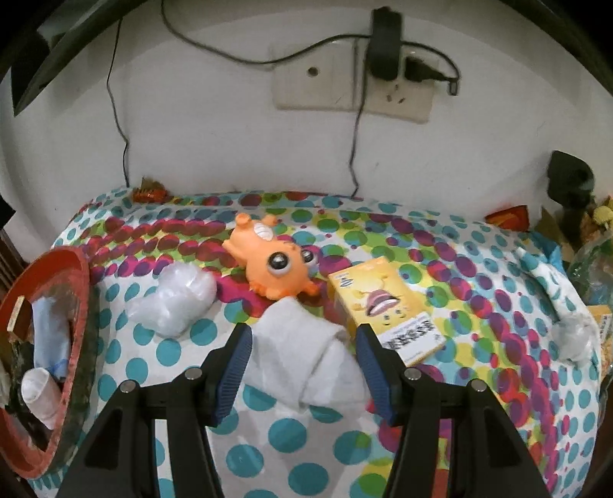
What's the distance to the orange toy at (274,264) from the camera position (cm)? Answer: 15.9 centimetres
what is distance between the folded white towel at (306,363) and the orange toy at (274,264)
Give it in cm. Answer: 7.1 centimetres
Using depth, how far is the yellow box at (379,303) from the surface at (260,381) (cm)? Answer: 9.3 centimetres
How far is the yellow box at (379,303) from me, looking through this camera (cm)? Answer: 15.4 centimetres
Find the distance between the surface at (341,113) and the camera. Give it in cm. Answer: 21.5 centimetres
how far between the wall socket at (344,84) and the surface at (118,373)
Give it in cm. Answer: 34.5 centimetres
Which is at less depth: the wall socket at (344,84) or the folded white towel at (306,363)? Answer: the folded white towel
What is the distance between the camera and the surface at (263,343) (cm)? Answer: 12.8 centimetres
